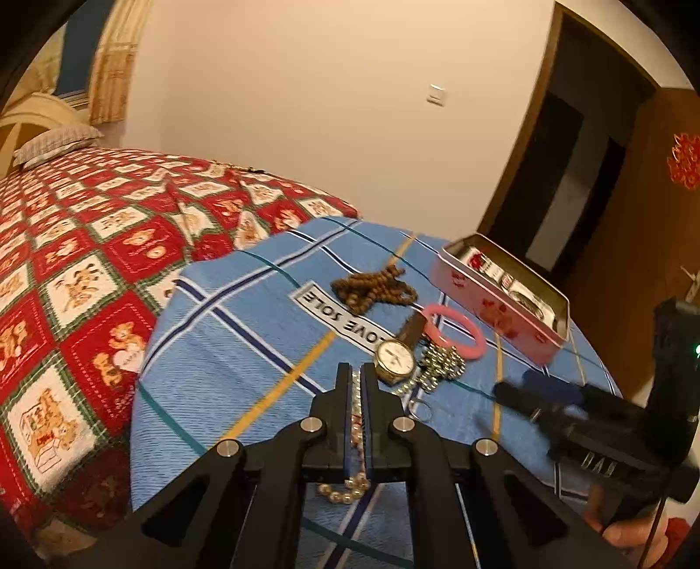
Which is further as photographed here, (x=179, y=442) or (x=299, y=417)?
(x=299, y=417)

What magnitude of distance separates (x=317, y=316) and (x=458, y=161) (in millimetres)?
1264

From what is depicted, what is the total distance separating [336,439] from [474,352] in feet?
0.660

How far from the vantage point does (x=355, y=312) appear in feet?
0.776

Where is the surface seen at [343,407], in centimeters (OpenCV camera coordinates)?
(-0.3, 3.6, 8.7)

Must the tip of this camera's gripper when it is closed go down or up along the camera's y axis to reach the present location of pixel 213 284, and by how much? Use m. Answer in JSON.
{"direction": "up", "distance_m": 0.048}

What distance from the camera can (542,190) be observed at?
2.197m

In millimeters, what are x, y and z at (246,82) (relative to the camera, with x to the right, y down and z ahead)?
(-623, -1293, 1100)

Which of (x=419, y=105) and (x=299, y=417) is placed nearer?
(x=299, y=417)

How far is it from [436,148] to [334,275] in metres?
1.193

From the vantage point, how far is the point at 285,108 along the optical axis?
1169mm

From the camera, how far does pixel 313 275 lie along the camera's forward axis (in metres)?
0.251

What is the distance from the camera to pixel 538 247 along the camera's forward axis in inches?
100.77

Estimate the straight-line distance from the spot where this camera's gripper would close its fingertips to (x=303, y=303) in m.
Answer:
0.104

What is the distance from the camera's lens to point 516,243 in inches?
103.30

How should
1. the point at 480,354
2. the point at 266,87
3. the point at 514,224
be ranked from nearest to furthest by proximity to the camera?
the point at 480,354 → the point at 266,87 → the point at 514,224

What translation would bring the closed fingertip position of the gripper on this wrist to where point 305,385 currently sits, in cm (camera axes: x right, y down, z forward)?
(-2.9, 1.8, 3.1)

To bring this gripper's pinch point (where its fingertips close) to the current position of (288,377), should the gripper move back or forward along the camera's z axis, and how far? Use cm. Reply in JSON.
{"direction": "forward", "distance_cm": 3.0}

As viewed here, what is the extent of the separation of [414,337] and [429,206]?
1236 millimetres

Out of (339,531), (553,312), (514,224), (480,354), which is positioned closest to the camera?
(339,531)

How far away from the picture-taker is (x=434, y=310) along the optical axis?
27.6 centimetres

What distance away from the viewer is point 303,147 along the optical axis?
1279 millimetres

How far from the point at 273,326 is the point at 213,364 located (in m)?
0.053

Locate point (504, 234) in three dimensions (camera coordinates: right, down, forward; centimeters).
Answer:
(169.8, -75.9, 260.5)

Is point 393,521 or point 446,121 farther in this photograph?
point 446,121

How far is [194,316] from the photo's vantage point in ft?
0.531

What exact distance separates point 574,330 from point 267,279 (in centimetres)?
47.1
